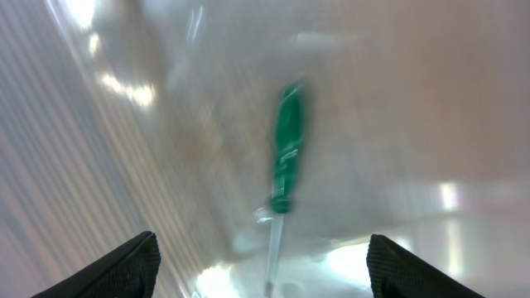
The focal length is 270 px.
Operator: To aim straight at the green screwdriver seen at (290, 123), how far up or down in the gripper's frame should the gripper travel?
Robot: 0.6 inches up
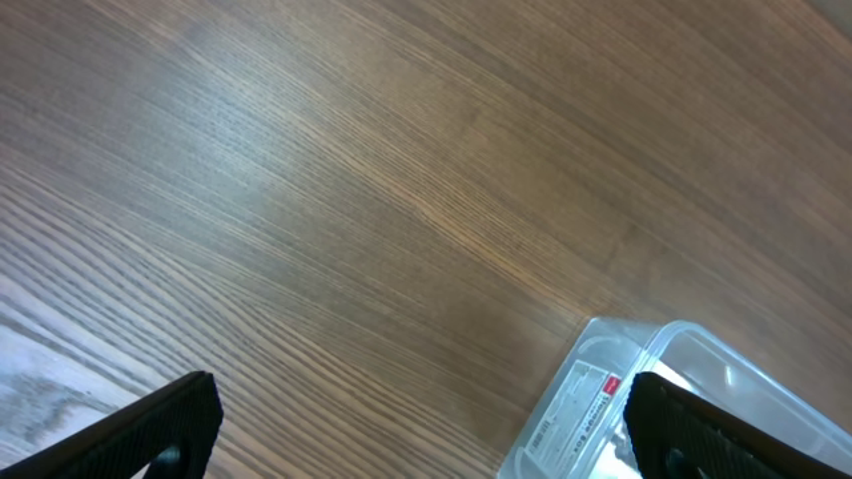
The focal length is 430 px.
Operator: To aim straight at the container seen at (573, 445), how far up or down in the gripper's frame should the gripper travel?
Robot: 6.4 inches down
